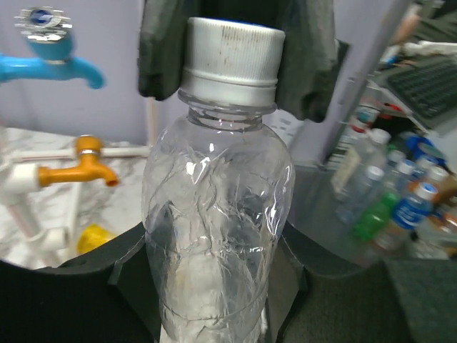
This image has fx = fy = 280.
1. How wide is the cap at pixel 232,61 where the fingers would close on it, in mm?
approximately 27 millimetres
